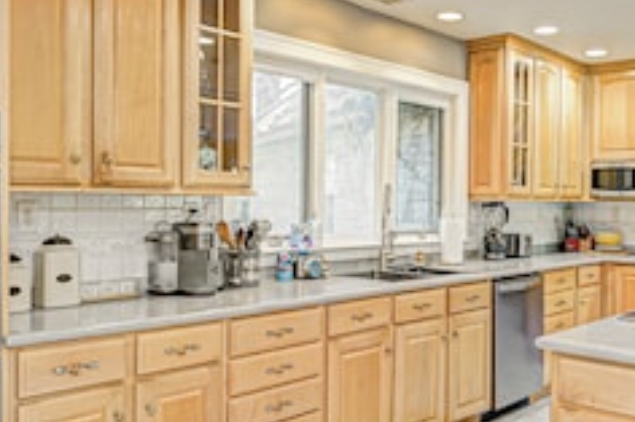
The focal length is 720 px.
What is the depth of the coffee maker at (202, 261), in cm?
307.6
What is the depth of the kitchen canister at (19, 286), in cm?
252.1
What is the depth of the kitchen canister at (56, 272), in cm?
265.0
